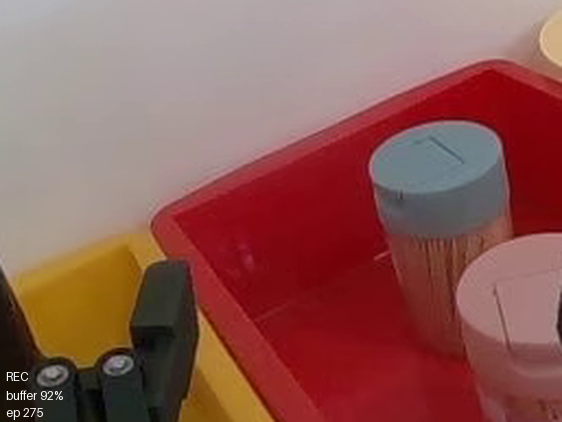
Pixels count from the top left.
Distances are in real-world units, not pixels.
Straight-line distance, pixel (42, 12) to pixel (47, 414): two hundred twenty-five millimetres.
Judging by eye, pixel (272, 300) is three hundred ninety-three millimetres from the camera.
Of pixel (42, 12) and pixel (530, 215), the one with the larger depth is pixel (530, 215).
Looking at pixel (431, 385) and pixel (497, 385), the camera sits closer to pixel (497, 385).
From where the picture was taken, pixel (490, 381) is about two hundred thirty-nine millimetres away.
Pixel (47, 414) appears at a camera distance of one hundred forty-four millimetres.
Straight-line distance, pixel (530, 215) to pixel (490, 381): one hundred sixty-six millimetres.
